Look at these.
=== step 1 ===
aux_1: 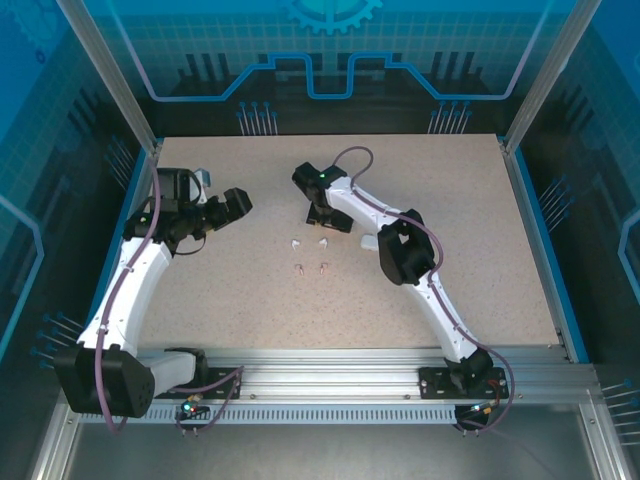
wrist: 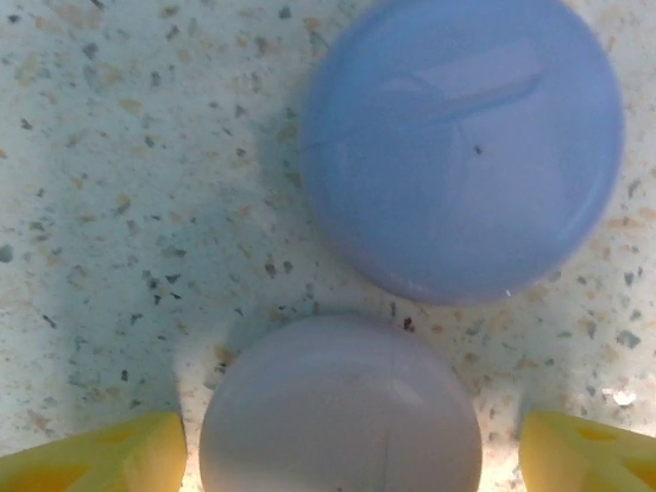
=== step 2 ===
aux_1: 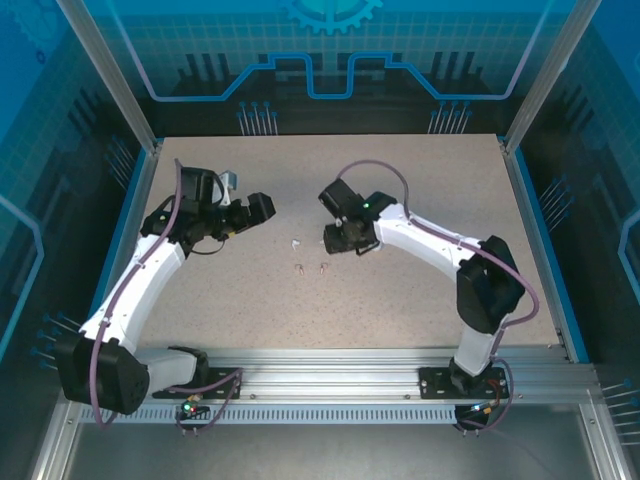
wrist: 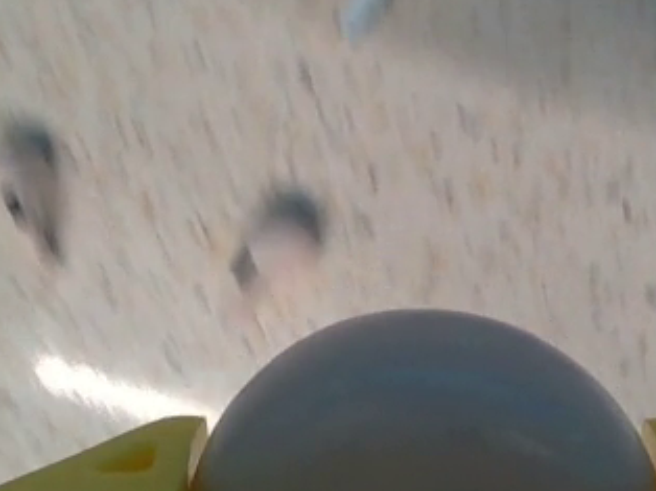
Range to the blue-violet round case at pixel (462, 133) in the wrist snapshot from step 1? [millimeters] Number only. 64
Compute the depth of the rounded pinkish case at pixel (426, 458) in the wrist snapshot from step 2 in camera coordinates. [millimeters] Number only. 77
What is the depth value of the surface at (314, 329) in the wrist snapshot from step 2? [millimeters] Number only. 206
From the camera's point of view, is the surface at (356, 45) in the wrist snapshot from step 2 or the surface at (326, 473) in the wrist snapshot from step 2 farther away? surface at (356, 45) in the wrist snapshot from step 2
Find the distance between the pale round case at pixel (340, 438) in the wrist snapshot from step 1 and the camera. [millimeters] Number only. 74
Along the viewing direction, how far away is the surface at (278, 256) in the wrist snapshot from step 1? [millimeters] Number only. 88
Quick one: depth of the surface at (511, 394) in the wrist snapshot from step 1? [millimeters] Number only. 92
